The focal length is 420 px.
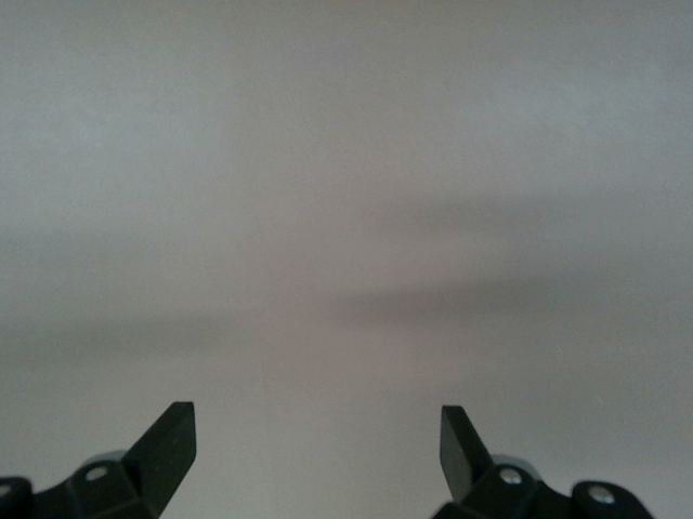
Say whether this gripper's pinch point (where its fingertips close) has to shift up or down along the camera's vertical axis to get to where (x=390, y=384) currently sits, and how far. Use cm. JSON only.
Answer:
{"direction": "down", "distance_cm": 6.2}

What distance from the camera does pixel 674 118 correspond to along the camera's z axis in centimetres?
37.3

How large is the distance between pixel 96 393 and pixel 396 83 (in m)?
0.40

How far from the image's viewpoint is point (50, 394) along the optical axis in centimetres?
39.4

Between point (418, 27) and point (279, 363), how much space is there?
322mm

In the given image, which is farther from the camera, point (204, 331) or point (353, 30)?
point (204, 331)

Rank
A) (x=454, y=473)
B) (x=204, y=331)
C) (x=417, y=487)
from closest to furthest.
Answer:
1. (x=454, y=473)
2. (x=204, y=331)
3. (x=417, y=487)

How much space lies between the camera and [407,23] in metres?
0.34

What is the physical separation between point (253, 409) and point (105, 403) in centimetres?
14.2

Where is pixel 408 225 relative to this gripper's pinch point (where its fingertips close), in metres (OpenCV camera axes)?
(0.064, -0.092, 0.216)

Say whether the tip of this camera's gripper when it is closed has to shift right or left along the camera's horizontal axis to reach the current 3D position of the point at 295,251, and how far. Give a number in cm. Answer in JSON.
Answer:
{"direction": "left", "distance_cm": 3.8}

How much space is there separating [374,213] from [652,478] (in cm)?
42.4

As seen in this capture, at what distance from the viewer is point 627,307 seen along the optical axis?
1.345ft

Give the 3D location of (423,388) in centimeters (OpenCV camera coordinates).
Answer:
(7.4, 12.7, 41.6)

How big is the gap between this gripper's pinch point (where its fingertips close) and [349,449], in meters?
0.29

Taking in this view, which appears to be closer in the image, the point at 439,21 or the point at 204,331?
the point at 439,21

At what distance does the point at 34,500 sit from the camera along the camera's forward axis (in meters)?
0.10

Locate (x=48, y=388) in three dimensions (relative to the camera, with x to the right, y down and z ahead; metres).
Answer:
(-0.286, 0.121, 0.393)

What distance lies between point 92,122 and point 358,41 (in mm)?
231

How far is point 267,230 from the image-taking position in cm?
37.3

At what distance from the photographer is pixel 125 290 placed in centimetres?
37.8

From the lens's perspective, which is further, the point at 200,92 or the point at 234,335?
the point at 234,335

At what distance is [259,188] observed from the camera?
366 millimetres

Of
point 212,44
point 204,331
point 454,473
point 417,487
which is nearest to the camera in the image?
point 454,473

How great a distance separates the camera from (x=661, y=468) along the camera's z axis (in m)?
0.45

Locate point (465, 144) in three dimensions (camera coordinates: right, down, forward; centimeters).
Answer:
(10.2, -10.3, 36.7)
